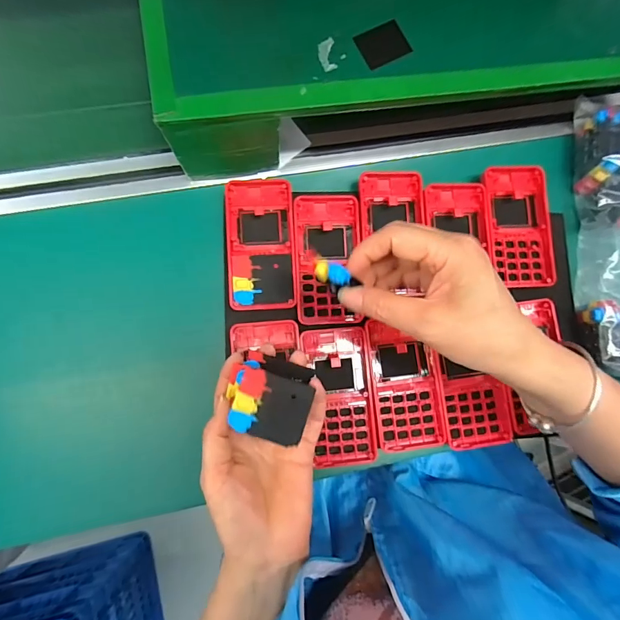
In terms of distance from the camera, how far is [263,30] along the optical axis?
30.8cm

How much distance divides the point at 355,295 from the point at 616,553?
0.754ft

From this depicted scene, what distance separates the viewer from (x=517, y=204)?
41.0 cm

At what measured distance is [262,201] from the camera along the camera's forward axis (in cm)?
38.6

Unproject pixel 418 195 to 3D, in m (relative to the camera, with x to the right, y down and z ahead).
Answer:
(0.107, -0.113, 0.392)

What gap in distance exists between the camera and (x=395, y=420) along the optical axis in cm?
37.3

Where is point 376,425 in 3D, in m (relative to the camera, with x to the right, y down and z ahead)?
(0.061, 0.105, 0.363)

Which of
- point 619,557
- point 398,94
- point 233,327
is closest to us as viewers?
point 619,557

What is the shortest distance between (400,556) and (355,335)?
183 mm

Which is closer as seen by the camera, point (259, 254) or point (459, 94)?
point (459, 94)

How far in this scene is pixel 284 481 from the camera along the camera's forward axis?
0.295m

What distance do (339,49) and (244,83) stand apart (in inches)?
3.15

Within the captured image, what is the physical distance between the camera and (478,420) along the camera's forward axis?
1.242 ft

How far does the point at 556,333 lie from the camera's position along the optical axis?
0.382 m

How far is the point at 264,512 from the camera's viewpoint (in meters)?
0.278

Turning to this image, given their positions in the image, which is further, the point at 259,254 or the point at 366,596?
the point at 259,254

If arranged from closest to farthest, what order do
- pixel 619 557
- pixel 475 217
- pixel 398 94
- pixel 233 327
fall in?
pixel 619 557 → pixel 398 94 → pixel 233 327 → pixel 475 217

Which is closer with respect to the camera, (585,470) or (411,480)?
(585,470)

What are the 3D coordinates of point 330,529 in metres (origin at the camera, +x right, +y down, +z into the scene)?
(0.019, 0.209, 0.378)

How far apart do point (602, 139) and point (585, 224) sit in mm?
81

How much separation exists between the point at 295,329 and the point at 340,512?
19.1cm

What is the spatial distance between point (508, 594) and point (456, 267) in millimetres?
198

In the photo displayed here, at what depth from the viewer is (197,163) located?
36.4 centimetres
